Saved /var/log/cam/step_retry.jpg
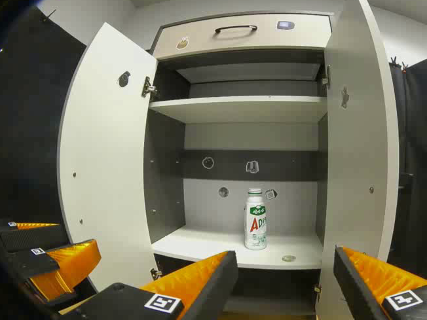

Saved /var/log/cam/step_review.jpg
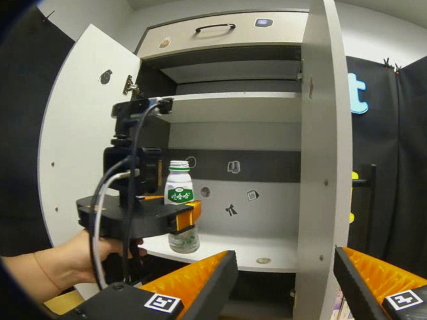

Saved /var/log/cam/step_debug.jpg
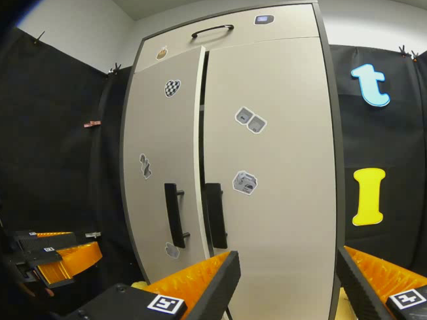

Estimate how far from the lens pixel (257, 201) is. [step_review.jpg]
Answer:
72.2 cm
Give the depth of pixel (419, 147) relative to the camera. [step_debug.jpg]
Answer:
62.3 cm
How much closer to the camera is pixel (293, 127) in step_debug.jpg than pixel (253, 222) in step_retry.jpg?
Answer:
21.4 cm
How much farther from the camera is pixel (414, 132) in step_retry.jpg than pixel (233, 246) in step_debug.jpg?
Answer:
33.3 cm
